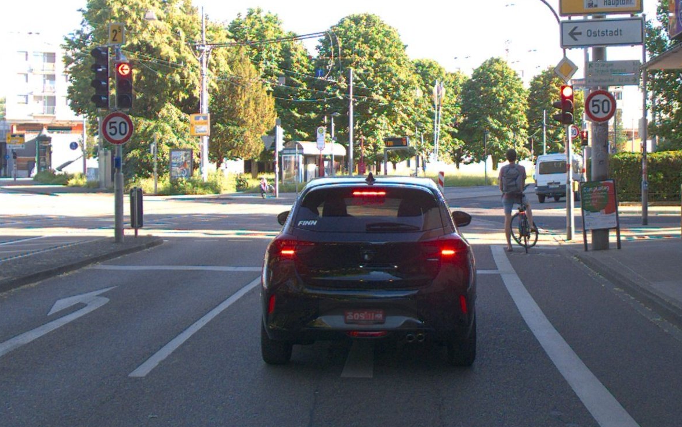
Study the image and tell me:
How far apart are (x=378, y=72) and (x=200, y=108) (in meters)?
16.3

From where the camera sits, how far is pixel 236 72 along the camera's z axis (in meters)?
64.1

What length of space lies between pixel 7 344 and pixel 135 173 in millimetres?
54059

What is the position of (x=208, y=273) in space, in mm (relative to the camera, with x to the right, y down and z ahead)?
(-1927, 824, 13904)

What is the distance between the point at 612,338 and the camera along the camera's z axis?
8517mm

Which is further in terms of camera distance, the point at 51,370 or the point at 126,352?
the point at 126,352

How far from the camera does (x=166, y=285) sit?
12376 mm

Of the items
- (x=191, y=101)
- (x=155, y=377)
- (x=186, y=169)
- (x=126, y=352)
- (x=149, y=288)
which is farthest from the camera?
(x=191, y=101)

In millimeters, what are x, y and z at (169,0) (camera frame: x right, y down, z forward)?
(-10654, -12612, 58681)

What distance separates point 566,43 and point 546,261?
165 inches

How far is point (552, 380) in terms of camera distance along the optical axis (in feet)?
22.7

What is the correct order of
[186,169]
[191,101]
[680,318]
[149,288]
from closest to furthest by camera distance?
[680,318], [149,288], [186,169], [191,101]

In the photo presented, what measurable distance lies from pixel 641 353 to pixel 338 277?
275 centimetres

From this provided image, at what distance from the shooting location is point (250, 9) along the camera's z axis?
76.8 meters

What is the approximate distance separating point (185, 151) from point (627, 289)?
1844 inches

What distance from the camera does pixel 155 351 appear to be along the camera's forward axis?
798 cm

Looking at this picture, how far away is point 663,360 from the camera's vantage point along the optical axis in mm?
7554

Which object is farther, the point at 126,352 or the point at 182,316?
the point at 182,316

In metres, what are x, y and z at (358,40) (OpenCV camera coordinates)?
(1.34, -13.00, 73.69)

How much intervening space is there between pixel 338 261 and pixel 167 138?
54640 mm

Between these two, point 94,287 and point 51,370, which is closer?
point 51,370

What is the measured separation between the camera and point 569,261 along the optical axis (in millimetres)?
15593

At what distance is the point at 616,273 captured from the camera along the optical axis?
504 inches
